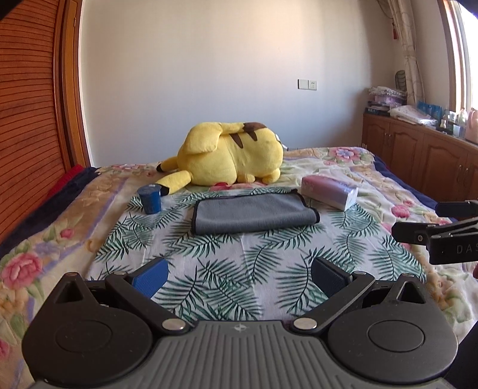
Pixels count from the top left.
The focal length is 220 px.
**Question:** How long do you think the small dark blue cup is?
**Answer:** 3.1 in.

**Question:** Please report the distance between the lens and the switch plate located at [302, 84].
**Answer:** 61.9 in.

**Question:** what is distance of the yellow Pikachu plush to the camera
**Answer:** 28.9 in.

